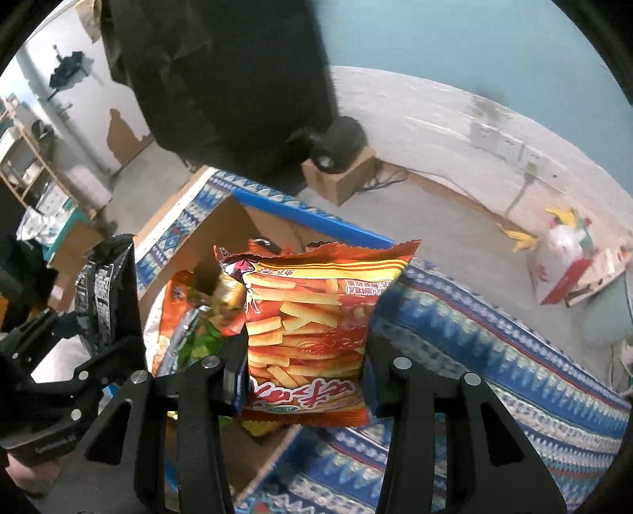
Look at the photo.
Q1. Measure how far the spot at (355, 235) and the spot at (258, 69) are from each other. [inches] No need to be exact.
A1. About 23 inches.

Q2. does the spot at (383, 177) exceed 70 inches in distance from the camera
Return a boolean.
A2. False

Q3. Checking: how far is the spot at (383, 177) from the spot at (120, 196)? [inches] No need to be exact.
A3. About 73 inches.

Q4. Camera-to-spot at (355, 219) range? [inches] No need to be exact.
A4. About 33 inches.

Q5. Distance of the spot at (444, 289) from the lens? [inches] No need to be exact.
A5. About 10 inches.

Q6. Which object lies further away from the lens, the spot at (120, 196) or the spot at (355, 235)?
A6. The spot at (120, 196).

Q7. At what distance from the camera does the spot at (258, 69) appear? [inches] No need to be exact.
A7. About 20 inches.

